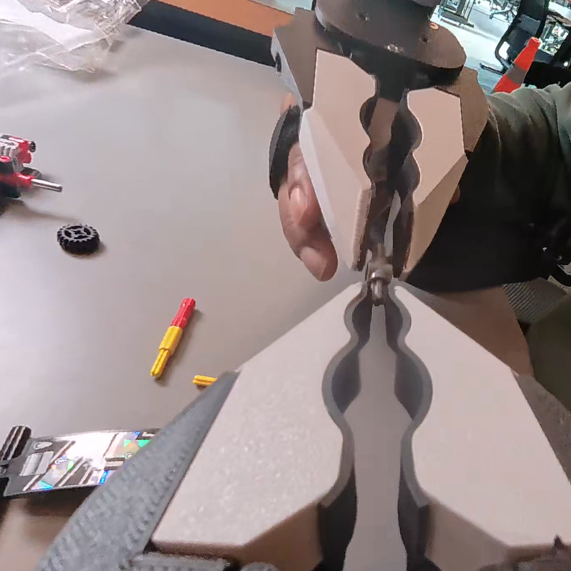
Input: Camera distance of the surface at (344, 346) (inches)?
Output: 4.0 inches
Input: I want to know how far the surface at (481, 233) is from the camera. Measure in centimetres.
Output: 36.4 centimetres
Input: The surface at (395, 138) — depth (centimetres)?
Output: 20.0 centimetres
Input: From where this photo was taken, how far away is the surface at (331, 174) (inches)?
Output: 6.4 inches
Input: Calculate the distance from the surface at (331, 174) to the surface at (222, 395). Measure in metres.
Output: 0.097 metres
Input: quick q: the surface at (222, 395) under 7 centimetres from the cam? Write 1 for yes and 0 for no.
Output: 0
